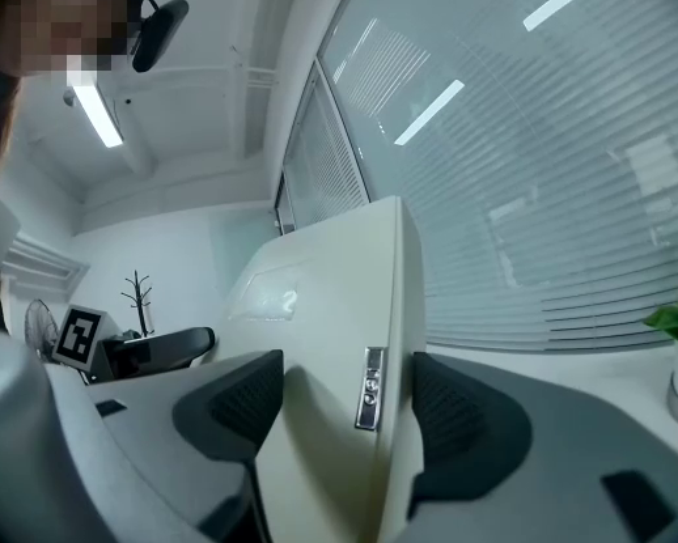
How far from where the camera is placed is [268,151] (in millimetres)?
2204

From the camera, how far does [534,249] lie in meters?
0.28

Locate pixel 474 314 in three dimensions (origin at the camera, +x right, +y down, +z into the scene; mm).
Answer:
(342, 115, 437)

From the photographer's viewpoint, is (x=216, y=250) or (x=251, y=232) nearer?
(x=216, y=250)

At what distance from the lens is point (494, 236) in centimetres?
35.3

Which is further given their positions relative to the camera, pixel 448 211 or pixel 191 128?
pixel 191 128

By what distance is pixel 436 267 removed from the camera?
0.52 meters

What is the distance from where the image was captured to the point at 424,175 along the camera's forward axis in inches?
18.74

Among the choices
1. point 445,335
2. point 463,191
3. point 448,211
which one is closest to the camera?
point 463,191

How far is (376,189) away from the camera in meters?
0.68

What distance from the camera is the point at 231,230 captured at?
7.339 feet

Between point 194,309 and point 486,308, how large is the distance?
97.76 inches

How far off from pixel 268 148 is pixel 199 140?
41.68 inches

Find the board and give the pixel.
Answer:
[329,359]

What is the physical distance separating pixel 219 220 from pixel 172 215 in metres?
0.65

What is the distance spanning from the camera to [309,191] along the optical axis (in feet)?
4.24

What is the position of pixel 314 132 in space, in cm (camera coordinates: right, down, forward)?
(-15.8, -85.0, 105.1)

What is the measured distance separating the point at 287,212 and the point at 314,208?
1.19 metres
